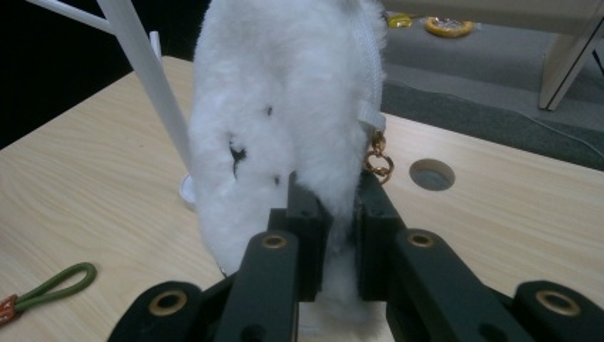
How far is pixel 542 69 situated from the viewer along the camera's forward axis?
5.296 feet

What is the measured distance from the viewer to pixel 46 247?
0.328 metres

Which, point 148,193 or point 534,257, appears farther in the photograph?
point 148,193

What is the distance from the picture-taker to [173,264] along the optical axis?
11.96 inches

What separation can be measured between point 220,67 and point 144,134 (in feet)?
1.172

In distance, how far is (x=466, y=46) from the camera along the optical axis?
1827 mm

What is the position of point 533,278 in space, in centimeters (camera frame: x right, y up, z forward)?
(20.2, -9.4, 26.8)

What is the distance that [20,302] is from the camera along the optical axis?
0.919 ft

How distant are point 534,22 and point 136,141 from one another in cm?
148.6

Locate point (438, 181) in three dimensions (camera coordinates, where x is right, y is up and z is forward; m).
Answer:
(0.155, -0.012, 0.351)

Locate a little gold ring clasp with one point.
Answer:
(378, 163)

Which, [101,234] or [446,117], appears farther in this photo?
[446,117]

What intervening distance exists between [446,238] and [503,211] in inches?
2.80

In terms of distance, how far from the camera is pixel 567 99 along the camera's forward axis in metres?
1.433

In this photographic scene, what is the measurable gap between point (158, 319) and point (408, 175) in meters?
0.338

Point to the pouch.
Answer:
(285, 121)

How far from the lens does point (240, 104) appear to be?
13.8 cm

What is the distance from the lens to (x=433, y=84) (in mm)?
1600

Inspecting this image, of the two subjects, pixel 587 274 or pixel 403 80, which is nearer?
pixel 587 274
